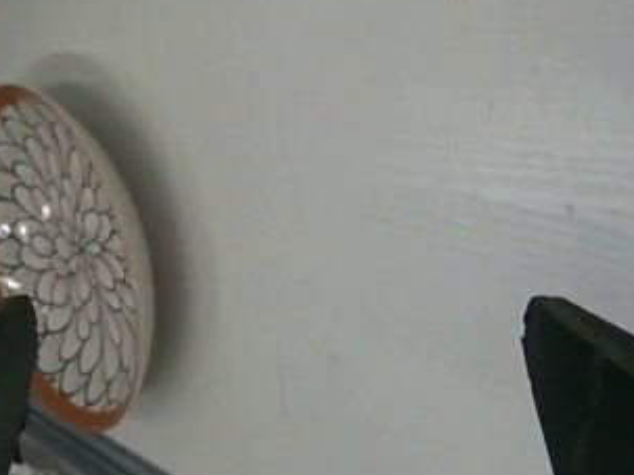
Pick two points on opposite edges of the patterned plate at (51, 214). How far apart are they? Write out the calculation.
Actual size ≈ 19.3 cm
Edges: (11, 87), (108, 425)
Size in pixels = √((108 − 11)² + (425 − 87)²) = 352 px
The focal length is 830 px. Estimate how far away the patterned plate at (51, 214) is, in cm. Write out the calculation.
Depth = focal length × actual size ÷ size in pixels = 830 × 19.3 ÷ 352 = 45.5 cm
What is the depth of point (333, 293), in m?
0.34
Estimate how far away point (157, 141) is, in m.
0.41
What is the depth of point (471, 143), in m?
0.28
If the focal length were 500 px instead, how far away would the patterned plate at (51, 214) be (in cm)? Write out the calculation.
Depth = focal length × actual size ÷ size in pixels = 500 × 19.3 ÷ 352 = 27.4 cm
